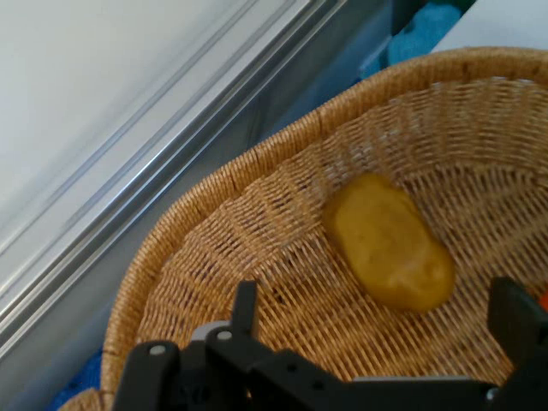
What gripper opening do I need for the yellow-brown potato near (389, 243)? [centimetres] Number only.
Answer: 5.3
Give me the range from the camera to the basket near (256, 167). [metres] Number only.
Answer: 0.318
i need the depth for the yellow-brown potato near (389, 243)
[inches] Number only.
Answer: 12.3
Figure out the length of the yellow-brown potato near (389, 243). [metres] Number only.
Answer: 0.092
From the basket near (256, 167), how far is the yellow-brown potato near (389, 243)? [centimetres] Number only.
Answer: 9.3
